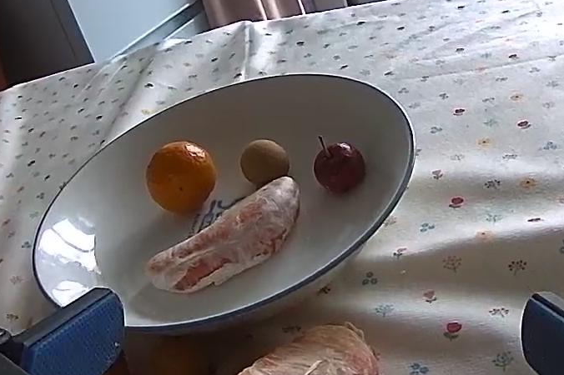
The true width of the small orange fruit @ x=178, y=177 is 3.8 centimetres.
